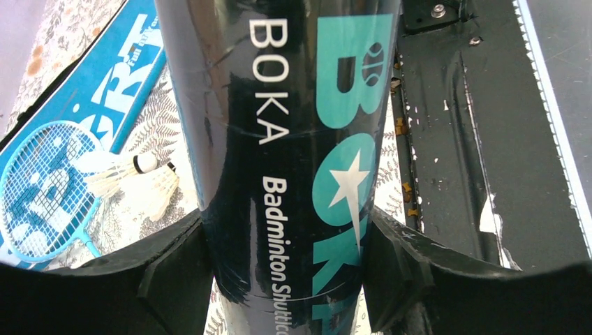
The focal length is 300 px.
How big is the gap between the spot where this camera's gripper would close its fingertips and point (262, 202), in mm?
70

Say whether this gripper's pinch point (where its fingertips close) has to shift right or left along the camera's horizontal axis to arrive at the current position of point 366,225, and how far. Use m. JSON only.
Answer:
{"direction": "right", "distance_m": 0.025}

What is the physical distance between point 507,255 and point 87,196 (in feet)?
1.657

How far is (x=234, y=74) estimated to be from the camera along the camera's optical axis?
0.065 meters

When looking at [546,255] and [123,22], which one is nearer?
[546,255]

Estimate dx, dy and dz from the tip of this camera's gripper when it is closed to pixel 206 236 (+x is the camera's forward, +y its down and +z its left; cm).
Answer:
(-4.4, 0.4, 3.0)

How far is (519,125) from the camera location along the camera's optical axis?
276 millimetres

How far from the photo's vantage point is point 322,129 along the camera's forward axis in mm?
72

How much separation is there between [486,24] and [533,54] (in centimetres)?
5.6

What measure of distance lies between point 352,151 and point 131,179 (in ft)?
1.201

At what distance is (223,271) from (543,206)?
27.7cm

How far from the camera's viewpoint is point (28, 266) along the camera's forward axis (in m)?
0.414

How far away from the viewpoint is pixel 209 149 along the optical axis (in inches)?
3.06

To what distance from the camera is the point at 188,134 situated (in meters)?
0.082

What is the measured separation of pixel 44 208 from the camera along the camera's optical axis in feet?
1.444

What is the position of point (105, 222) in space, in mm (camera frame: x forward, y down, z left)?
(415, 72, 269)

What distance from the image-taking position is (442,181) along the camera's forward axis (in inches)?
11.26

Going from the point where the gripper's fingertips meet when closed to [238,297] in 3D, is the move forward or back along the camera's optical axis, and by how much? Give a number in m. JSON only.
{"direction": "back", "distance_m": 0.046}

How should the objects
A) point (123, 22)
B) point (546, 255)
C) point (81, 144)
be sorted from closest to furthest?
1. point (546, 255)
2. point (81, 144)
3. point (123, 22)

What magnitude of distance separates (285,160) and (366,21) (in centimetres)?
3.6

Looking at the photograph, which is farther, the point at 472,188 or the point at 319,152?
the point at 472,188

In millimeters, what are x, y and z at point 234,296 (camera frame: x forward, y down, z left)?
(105, 44, 22)

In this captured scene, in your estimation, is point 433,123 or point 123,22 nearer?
point 433,123

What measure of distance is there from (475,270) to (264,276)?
5.7 cm

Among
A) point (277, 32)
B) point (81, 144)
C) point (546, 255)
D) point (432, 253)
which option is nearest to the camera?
point (277, 32)

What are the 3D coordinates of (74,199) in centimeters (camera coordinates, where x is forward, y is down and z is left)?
(42.6, 4.1, 32.1)

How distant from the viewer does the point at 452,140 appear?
0.293 m
